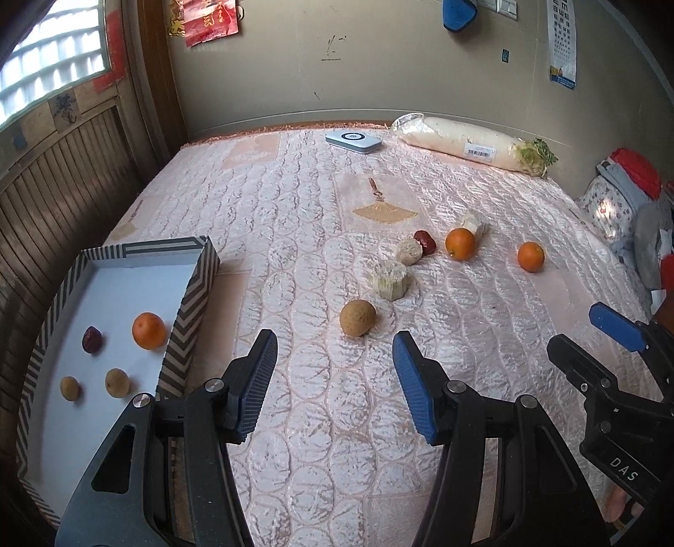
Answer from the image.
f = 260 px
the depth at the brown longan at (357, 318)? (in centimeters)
18.1 centimeters
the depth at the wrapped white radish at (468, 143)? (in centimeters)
36.4 centimeters
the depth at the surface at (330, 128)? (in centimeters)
50.0 centimeters
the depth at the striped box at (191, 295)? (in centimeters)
18.5 centimeters
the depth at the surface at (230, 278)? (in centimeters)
23.2 centimeters
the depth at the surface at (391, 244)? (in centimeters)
25.8 centimeters
